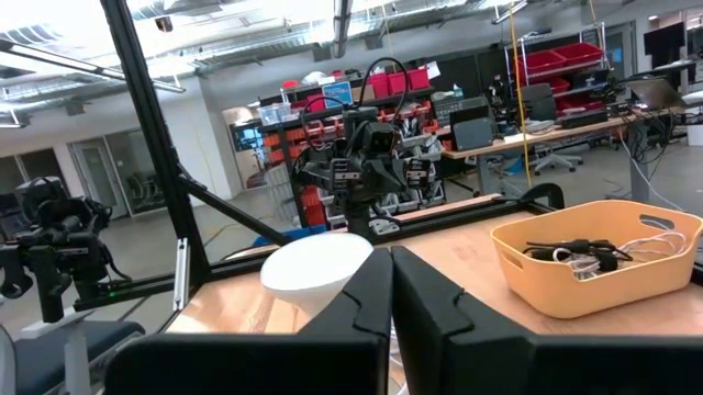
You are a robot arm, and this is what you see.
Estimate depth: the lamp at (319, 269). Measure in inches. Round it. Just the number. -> 11
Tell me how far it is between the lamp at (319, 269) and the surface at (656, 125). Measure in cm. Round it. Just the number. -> 315
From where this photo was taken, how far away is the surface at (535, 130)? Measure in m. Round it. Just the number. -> 2.49
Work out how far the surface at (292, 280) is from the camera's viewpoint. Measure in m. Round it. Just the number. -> 0.26
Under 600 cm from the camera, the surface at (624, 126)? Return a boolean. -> true
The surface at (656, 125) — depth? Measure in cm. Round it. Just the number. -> 248
